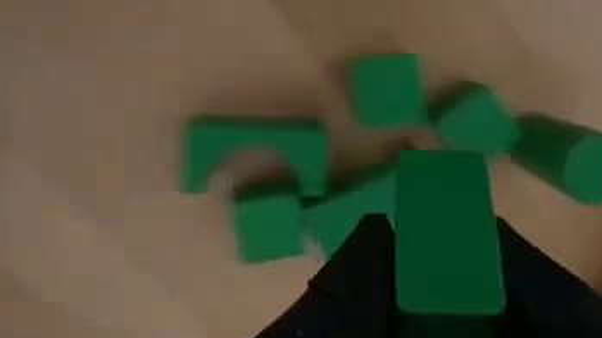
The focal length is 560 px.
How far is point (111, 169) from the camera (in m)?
0.257
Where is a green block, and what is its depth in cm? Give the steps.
Position in the image: (447, 237)
Edges: (397, 232), (495, 232)
Size in the image = 495 - 397 = 98 px
Actual size ~ 1.5 cm
Depth = focal length * actual size / size in the image = 560 * 1.5 / 98 = 8.6 cm
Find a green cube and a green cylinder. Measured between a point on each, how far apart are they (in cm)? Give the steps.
Green cube: pixel (385, 76), depth ~ 23.6 cm
Green cylinder: pixel (566, 152), depth ~ 22.3 cm
Difference across the image ~ 7.9 cm
Depth difference = 23.6 - 22.3 = 1.3 cm
Distance = sqrt(difference across the image**2 + depth difference**2) = sqrt(7.9**2 + 1.3**2) = 8.0 cm
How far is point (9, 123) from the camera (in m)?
0.247
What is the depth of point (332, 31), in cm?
25.7
